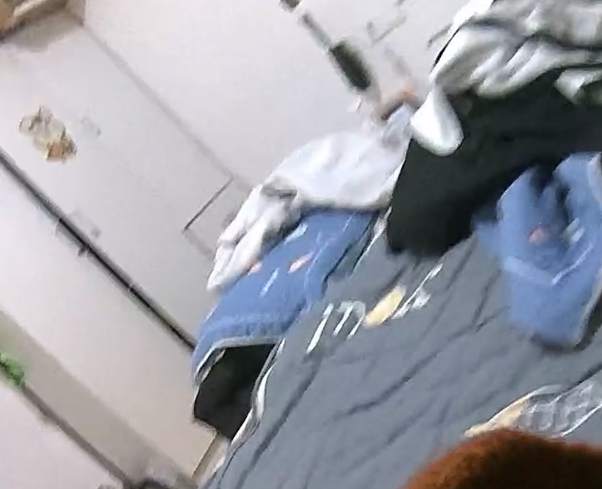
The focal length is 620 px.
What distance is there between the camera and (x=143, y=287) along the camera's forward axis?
2197mm

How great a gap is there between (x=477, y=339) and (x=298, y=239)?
0.73 m

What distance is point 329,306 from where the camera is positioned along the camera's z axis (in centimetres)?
84.2

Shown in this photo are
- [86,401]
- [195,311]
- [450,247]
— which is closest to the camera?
[450,247]

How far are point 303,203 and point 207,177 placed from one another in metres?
1.39

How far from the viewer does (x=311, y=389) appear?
731 millimetres

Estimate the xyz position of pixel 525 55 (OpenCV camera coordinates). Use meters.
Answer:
(0.233, -0.215, 0.622)

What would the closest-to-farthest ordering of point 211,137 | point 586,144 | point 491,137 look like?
point 586,144
point 491,137
point 211,137

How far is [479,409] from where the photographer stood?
44.5 cm

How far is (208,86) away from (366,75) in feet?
2.26

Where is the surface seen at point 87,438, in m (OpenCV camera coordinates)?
(-0.818, 0.679, 2.130)

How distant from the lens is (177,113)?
8.576 feet

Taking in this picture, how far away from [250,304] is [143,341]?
1.11m

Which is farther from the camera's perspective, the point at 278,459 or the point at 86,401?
the point at 86,401

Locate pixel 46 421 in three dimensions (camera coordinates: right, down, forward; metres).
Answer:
(-0.998, 0.624, 2.163)

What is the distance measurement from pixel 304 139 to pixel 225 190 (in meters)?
0.43

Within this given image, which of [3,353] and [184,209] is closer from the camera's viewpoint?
[3,353]

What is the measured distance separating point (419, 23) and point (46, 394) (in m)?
1.80

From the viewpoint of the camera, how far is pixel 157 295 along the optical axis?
87.70 inches

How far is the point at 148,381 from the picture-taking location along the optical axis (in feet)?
6.83

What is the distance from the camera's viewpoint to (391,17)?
76.92 inches

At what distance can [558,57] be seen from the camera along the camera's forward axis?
0.60 m

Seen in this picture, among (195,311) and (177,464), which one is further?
(195,311)
